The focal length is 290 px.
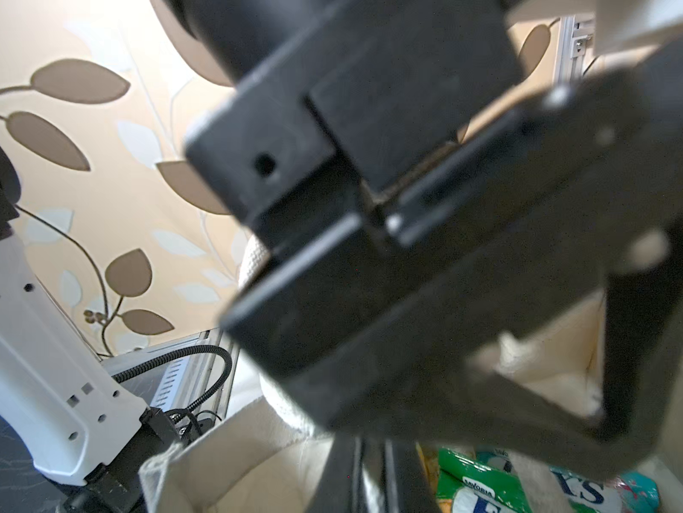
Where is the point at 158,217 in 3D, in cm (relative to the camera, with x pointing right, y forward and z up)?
(-31.4, 53.9, 6.4)

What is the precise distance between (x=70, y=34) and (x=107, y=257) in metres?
0.313

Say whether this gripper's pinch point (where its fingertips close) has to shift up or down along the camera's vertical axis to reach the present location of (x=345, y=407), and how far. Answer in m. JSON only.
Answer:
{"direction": "up", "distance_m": 0.029}

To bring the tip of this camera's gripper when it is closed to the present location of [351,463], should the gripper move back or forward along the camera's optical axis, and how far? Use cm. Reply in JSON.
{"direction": "back", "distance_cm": 2.8}

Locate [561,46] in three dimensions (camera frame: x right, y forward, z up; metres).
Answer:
(0.415, 0.489, 0.371)

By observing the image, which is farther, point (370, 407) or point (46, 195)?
point (46, 195)

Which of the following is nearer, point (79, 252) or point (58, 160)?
point (58, 160)

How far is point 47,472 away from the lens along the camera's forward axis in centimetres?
26.2

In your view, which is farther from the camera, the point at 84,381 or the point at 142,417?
the point at 142,417

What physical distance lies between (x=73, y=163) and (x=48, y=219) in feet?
0.344

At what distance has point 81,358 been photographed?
10.41 inches

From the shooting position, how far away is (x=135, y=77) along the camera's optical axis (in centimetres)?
44.6

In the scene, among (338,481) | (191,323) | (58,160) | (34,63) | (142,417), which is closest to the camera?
(338,481)

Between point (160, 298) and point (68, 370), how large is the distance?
37.8 cm

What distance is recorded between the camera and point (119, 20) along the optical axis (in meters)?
0.417

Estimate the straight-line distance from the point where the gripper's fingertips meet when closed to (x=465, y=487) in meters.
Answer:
0.185

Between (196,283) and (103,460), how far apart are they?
36.0 cm

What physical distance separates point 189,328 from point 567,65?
90.0 centimetres

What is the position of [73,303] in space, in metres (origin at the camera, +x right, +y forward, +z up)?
(-0.486, 0.590, -0.079)

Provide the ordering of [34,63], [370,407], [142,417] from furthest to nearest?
[34,63]
[142,417]
[370,407]

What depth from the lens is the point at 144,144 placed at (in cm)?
48.6

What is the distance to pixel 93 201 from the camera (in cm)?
51.5

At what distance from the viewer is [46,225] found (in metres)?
0.524

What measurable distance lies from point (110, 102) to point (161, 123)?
0.063 metres

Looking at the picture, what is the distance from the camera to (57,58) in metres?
0.429

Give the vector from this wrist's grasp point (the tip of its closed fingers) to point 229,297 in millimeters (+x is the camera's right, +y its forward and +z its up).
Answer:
(-237, 533, -30)

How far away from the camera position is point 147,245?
0.558 meters
